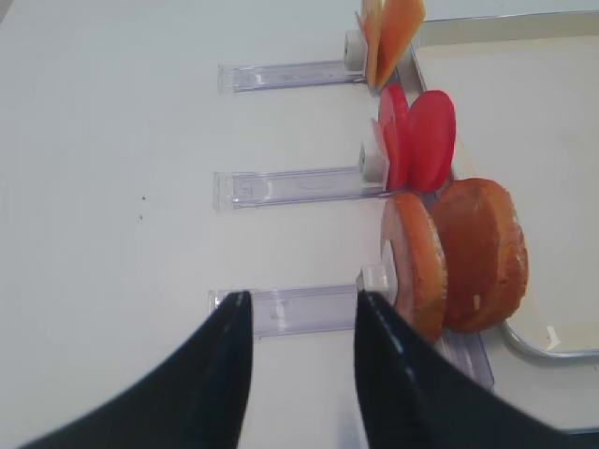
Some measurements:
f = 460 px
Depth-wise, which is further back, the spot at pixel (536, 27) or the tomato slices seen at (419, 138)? The spot at pixel (536, 27)
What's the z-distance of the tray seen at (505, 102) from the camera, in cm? Roughly 44.5 cm
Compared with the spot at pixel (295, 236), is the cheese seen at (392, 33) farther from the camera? Yes
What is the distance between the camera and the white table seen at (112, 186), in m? Roughly 0.402 m
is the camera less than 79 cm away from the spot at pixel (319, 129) Yes
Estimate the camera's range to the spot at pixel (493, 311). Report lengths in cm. Roughly 25.8 cm
